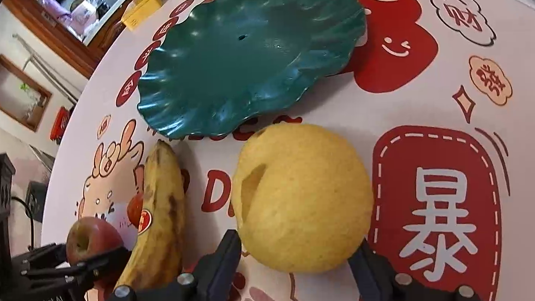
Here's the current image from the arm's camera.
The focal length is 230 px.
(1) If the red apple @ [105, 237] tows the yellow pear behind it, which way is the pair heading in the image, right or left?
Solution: left
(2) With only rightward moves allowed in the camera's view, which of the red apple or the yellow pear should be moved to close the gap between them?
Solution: the red apple
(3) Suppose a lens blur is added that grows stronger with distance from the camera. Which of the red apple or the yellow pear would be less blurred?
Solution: the yellow pear
